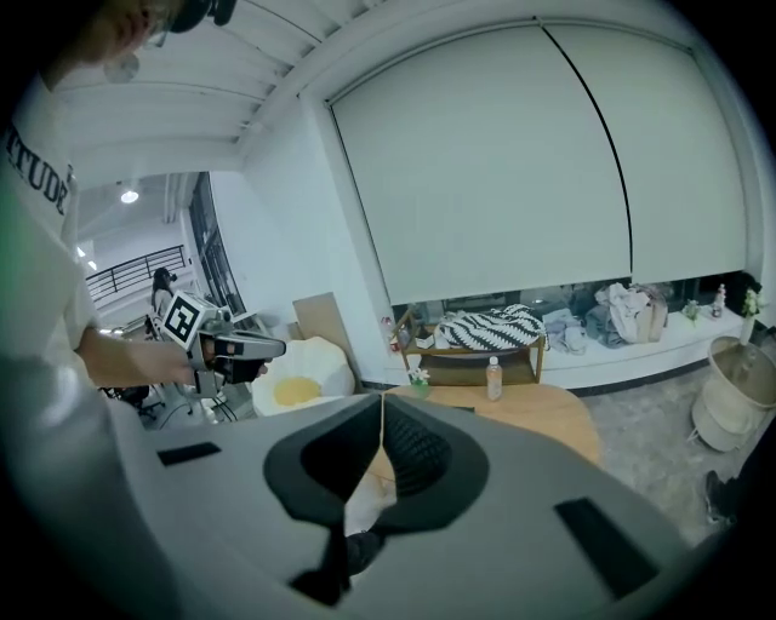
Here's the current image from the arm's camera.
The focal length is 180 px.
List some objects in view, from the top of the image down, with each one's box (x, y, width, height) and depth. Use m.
black and white striped blanket: [439, 304, 107, 47], 0.679 m
white egg-shaped cushion: [251, 337, 104, 78], 1.563 m
small potted plant: [409, 368, 21, 32], 0.841 m
white flower: [409, 368, 20, 16], 0.857 m

